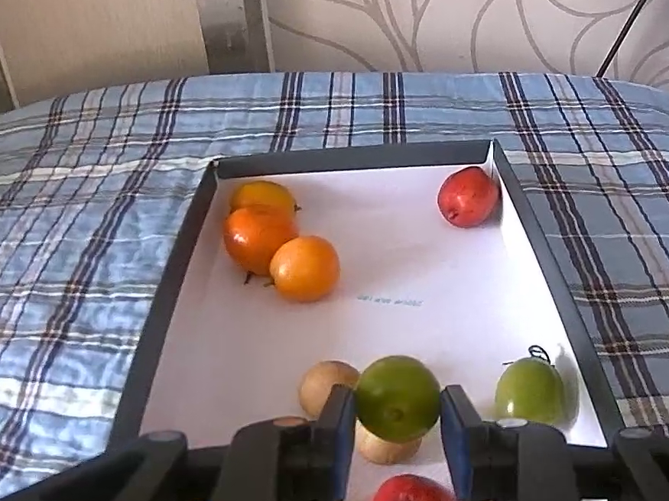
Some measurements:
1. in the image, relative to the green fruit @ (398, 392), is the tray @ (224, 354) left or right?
left
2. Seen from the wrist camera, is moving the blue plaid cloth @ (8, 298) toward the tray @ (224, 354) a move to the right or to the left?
right
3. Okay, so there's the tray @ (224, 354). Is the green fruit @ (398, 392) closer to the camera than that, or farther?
closer
